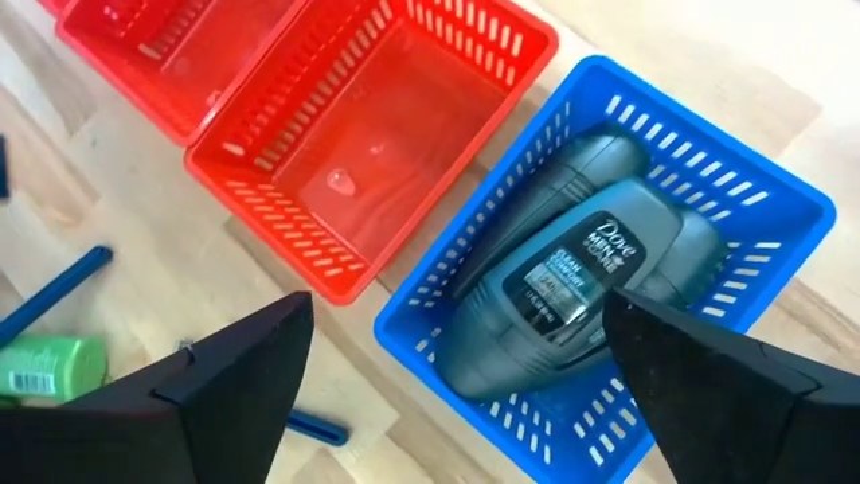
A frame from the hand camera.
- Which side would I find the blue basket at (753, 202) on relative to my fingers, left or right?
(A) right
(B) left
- (A)
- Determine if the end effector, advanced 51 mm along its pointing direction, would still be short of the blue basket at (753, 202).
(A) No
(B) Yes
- (B)
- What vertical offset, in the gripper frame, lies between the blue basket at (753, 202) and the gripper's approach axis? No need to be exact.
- up by 7 mm
